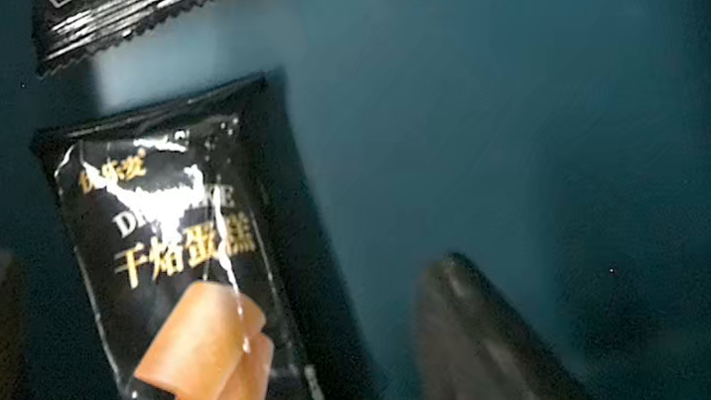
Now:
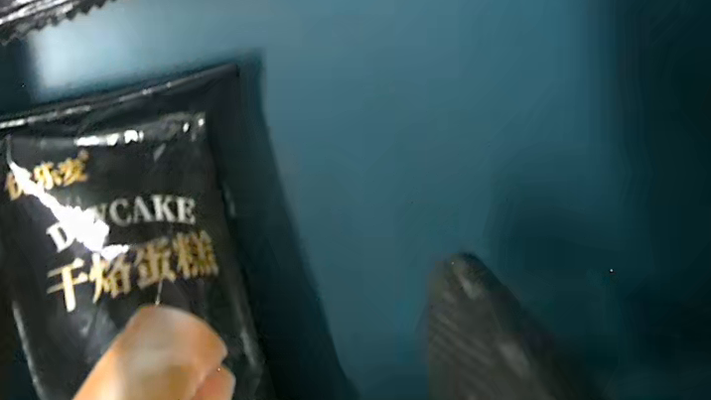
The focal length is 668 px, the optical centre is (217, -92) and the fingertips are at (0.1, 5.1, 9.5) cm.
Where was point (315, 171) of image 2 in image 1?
[333, 164]
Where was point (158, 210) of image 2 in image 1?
[203, 198]
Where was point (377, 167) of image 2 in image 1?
[387, 160]
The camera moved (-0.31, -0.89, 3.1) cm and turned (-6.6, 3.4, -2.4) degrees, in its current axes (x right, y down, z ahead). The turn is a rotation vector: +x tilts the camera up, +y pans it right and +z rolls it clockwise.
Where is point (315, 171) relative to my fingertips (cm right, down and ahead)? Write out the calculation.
Same point in image 1: (333, 164)
Lens distortion: small
Corrected for the turn = (333, 164) rotated by (6.6, -3.4, 2.4) degrees = (280, 81)
Parallax in y = 81 - 171 = -90 px
Pixels from centre = 81 - (-92) = 173 px
Depth = (focal length * move down - pixels from centre * move ahead) / parallax = (668 * (-0.89) - 173 * 3.1) / (-90) = (-594.52 - 536.3) / (-90) = -1130.82 / (-90) = 12.6 cm
Right of the camera ≈ 1.8 cm
Down from the camera ≈ 4.6 cm
Offset = (right, down, depth) - fingertips = (1.8, 4.6, 12.6) - (0.1, 5.1, 9.5) = (1.7, -0.5, 3.1) cm
Between the fingers? no
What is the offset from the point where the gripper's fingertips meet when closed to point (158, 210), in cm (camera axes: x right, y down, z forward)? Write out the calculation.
Same point in image 1: (203, 198)
Lens distortion: small
Corrected for the turn = (203, 198) rotated by (6.6, -3.4, 2.4) degrees = (155, 110)
Parallax in y = 110 - 210 = -100 px
Pixels from centre = 110 - (-92) = 202 px
Depth = (focal length * move down - pixels from centre * move ahead) / parallax = (668 * (-0.89) - 202 * 3.1) / (-100) = (-594.52 - 626.2) / (-100) = -1220.72 / (-100) = 12.2 cm
Right of the camera ≈ -1.1 cm
Down from the camera ≈ 5.2 cm
Offset = (right, down, depth) - fingertips = (-1.1, 5.2, 12.2) - (0.1, 5.1, 9.5) = (-1.2, 0.1, 2.7) cm
Between the fingers? no
